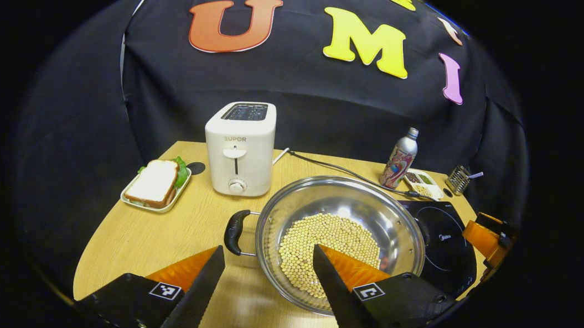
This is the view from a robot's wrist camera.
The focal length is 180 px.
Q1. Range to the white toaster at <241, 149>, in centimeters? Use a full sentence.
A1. The distance between the lens and the white toaster at <241, 149> is 26.5 cm.

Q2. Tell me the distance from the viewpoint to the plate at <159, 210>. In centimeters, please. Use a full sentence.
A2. The depth of the plate at <159, 210> is 23.2 cm.

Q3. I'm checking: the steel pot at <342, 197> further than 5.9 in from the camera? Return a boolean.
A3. True

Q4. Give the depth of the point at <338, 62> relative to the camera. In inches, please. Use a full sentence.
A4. Seen from the camera, the point at <338, 62> lies at a depth of 18.8 in.

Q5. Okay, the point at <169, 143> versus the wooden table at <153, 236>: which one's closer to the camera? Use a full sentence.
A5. Between the wooden table at <153, 236> and the point at <169, 143>, the nearer to the camera turns out to be the wooden table at <153, 236>.

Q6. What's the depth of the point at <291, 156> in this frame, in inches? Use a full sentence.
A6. From the lens, the point at <291, 156> is about 19.3 in away.

